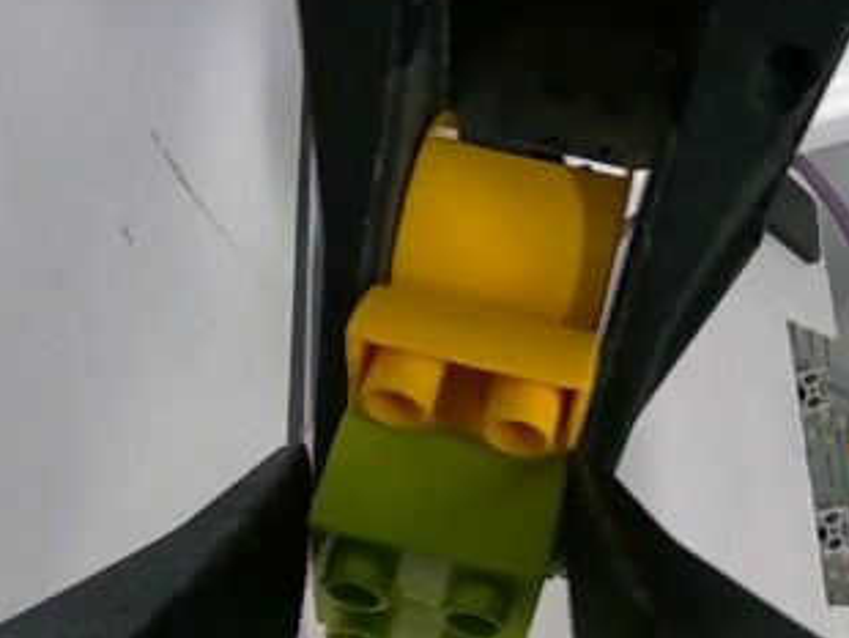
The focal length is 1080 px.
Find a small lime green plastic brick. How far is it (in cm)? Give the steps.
Position in the image: (434, 527)
Edges: (311, 521), (543, 578)
Size in the image = sqrt((543 - 311)^2 + (578 - 521)^2) = 239 px
Real size: about 3.0 cm
Distance from the camera = focal length * real size / size in the image = 1080 * 3.0 / 239 = 13.6 cm
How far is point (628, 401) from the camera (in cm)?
14.6
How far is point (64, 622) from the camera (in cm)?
8.6
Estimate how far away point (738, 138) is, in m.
0.134
